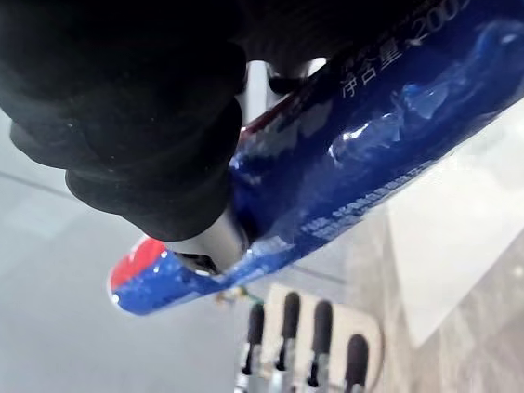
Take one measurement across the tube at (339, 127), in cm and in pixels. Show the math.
Actual span ≈ 4.3 cm
Edge pixels: (306, 83), (390, 194)
Apparent span = √((390 − 306)² + (194 − 83)²) = 139 px
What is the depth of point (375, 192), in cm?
8.6
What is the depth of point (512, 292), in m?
0.134
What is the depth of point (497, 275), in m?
0.147
